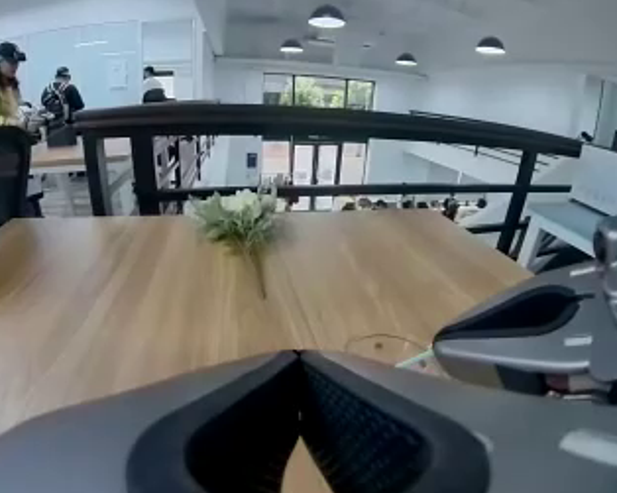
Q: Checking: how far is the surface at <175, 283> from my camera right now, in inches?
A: Around 18.1 inches.
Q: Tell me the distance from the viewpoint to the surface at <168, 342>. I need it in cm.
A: Roughly 35.1 centimeters from the viewpoint.
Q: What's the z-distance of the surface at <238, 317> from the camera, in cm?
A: 40.8 centimeters from the camera.
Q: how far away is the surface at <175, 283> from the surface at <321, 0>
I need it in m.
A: They're about 6.215 meters apart.
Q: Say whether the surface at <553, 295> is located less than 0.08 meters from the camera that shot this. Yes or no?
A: no
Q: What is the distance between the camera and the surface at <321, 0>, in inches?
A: Depth: 176.5 inches.
